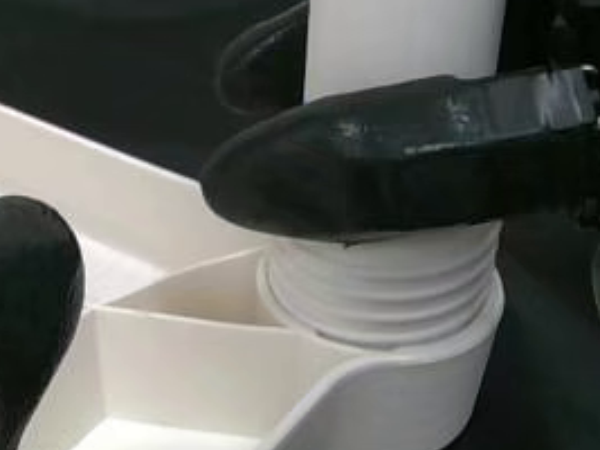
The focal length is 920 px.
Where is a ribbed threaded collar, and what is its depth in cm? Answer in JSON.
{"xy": [380, 304], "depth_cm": 17.7}
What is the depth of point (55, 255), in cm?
9.3
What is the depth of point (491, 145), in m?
0.148
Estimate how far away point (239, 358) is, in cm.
18.8
